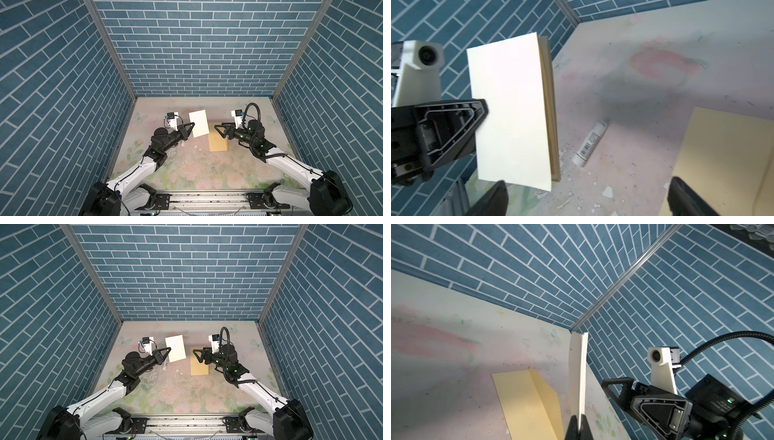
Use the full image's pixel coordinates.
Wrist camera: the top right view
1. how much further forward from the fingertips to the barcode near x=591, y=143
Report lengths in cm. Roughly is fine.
About 23 centimetres
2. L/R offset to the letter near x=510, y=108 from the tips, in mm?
Left 71 millimetres
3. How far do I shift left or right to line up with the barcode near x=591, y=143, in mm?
Right 15 millimetres
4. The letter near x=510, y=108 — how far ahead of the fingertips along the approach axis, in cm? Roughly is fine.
About 9 centimetres
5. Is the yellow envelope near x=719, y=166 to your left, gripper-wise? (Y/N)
N
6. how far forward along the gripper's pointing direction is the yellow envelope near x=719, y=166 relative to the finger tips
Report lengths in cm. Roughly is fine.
About 12 centimetres
